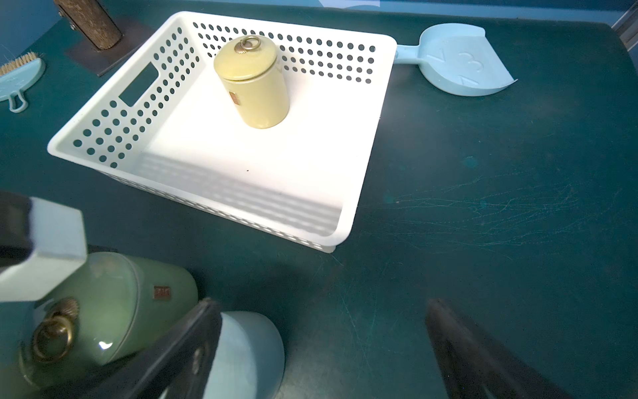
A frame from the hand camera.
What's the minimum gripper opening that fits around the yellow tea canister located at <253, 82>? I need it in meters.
0.072 m
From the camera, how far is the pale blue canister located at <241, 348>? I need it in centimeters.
14.9 cm
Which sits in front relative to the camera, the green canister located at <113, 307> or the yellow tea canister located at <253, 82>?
The green canister
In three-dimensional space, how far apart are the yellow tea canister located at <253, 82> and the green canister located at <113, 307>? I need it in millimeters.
238 mm
